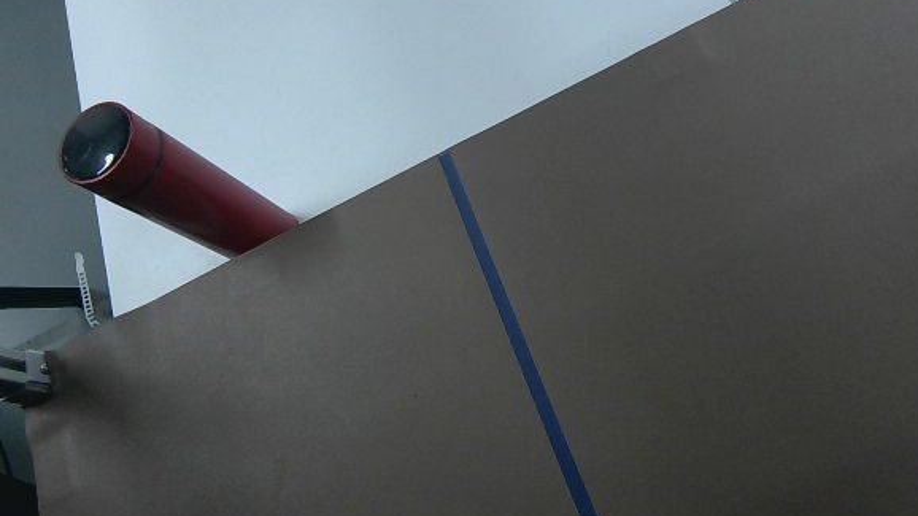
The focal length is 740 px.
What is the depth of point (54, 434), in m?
0.591
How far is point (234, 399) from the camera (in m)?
0.557
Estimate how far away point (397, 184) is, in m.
0.579
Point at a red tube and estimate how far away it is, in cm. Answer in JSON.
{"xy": [115, 154], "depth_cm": 50.9}
